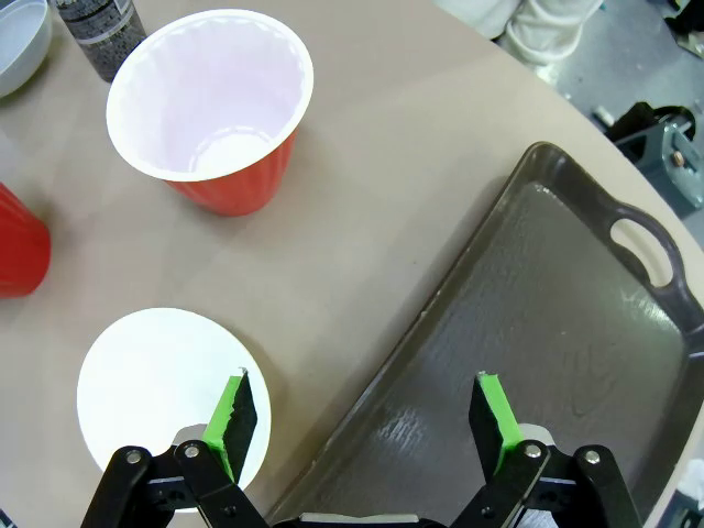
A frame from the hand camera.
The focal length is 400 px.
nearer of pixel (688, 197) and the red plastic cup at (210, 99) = the red plastic cup at (210, 99)
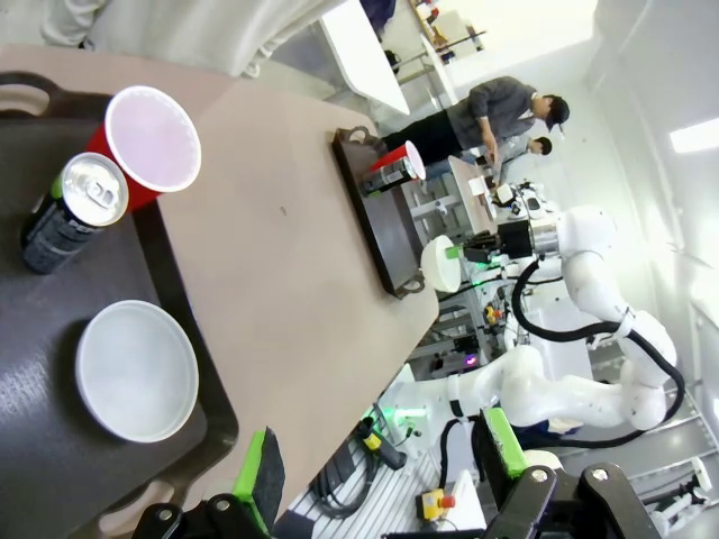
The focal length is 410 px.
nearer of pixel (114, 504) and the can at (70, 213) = the can at (70, 213)
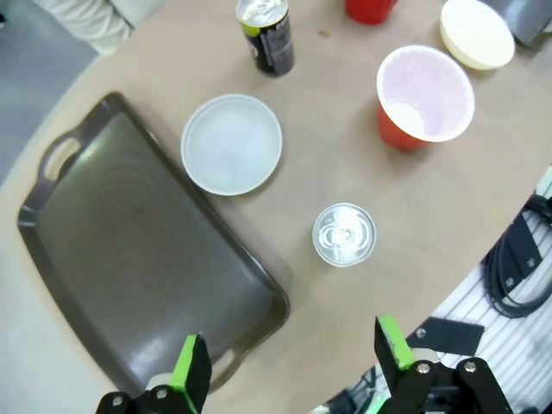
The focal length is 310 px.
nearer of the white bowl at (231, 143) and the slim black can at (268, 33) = the slim black can
